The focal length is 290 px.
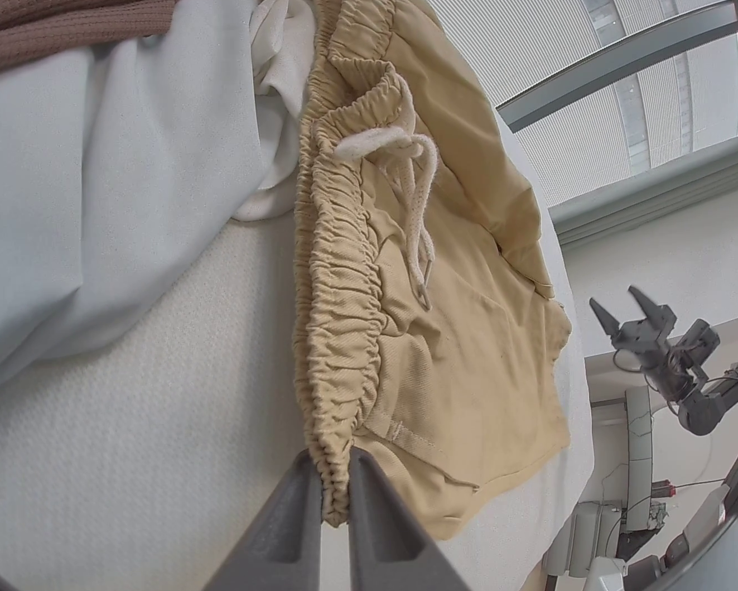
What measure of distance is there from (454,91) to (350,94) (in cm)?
6.3

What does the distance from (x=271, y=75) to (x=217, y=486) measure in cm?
15.6

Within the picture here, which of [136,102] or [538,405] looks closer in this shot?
[136,102]

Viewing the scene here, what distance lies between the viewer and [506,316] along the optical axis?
0.265m

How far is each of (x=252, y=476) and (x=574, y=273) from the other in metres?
2.246

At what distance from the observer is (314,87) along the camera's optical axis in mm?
111

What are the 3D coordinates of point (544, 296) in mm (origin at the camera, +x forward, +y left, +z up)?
(338, -219, -1)

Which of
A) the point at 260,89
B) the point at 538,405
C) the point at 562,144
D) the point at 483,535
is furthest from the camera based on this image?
the point at 562,144

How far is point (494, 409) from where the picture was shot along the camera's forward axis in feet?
0.733

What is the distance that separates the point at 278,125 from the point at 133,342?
0.102 metres

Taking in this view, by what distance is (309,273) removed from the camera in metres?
0.094

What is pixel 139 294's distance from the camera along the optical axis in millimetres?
61

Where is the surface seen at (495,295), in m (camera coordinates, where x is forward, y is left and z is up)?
(0.265, -0.119, 0.000)

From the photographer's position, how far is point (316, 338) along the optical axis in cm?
8.4

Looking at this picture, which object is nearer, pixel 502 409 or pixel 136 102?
pixel 136 102

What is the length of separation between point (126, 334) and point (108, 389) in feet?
0.054

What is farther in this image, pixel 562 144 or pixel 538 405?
pixel 562 144

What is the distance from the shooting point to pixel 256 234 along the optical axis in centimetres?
10.8

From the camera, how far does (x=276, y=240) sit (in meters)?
0.115

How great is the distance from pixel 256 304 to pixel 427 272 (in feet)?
0.353

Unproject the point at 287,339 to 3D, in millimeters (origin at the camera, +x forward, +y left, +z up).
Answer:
(105, 31, -16)

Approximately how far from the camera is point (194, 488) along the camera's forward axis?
0.214 ft

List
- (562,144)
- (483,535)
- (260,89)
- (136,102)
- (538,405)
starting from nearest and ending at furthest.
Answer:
(136,102)
(260,89)
(483,535)
(538,405)
(562,144)
